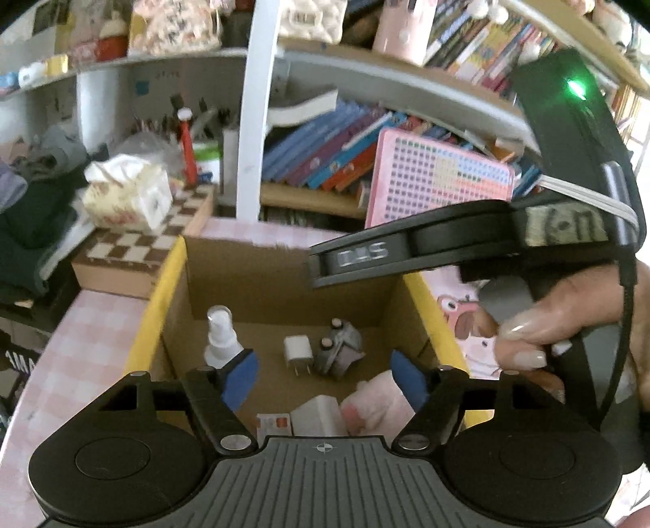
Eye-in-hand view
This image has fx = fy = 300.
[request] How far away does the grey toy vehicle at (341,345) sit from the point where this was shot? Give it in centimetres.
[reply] approx. 30 cm
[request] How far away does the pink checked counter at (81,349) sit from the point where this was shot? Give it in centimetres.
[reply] approx. 27 cm
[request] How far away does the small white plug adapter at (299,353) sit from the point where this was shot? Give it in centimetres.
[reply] approx. 30 cm
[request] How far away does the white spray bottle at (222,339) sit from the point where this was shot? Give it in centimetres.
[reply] approx. 21 cm
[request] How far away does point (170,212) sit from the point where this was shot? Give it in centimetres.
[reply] approx. 43 cm
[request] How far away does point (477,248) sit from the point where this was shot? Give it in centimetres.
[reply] approx. 9 cm
